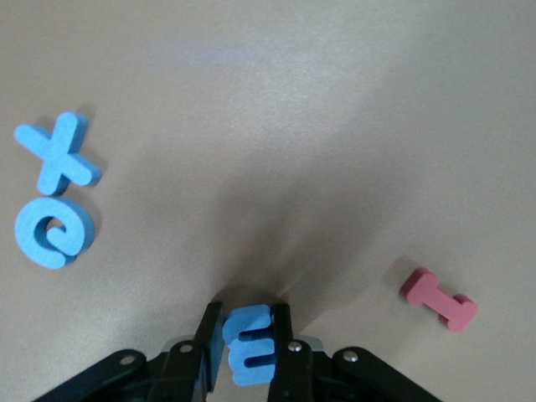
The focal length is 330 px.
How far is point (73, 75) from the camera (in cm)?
14.1
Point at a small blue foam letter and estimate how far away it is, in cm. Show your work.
Pixel: (54, 247)
Edges: (29, 202), (76, 257)
Size in the image = √((76 - 29)² + (257 - 202)²) = 72 px
Real size ≈ 3.2 cm
Depth = focal length · real size / size in the image = 330 · 3.2 / 72 = 14.7 cm
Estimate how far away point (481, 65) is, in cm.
13.9
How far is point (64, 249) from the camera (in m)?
0.147
